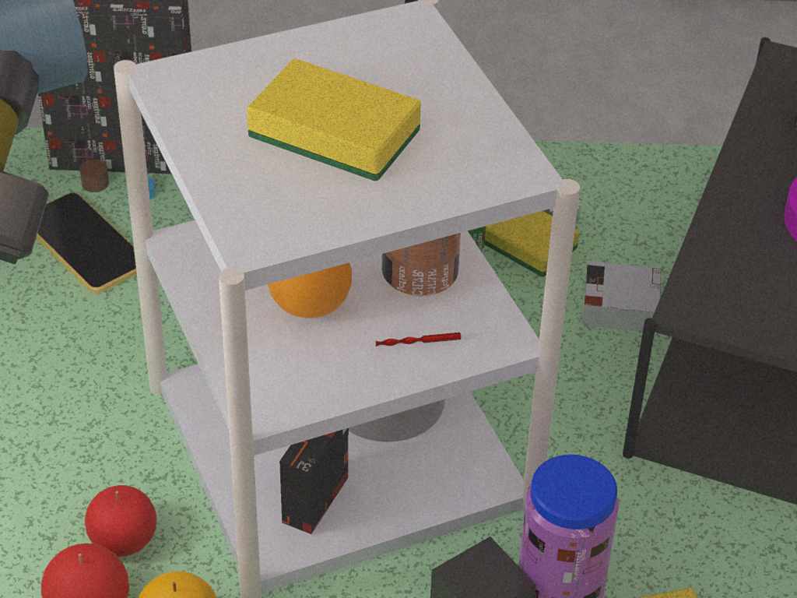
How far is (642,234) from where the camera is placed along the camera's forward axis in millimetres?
1869

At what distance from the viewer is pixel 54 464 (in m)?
1.626

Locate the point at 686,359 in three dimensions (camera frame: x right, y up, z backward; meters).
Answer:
(0.279, -0.059, -1.724)

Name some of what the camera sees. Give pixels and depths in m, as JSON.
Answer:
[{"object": "sponge", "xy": [334, 119], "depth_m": 1.343}, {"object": "phone", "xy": [86, 243], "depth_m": 1.829}]

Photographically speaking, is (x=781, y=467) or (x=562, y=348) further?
(x=562, y=348)

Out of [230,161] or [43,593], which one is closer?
[230,161]

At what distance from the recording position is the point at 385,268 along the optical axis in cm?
150.7

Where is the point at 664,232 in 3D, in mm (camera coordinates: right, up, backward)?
(280, 70, -1872)

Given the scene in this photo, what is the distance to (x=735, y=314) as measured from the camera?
5.044 feet

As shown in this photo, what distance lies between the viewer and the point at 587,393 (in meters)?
1.703

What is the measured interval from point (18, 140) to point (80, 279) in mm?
247

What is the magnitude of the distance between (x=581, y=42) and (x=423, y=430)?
1.703 metres

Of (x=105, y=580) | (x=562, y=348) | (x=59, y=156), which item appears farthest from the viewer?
(x=59, y=156)

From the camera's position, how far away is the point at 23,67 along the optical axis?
1400 mm

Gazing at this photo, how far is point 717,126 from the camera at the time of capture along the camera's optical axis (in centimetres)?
304.0

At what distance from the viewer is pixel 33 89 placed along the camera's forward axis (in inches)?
55.53

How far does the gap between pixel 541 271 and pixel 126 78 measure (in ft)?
1.803

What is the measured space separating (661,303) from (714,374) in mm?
194
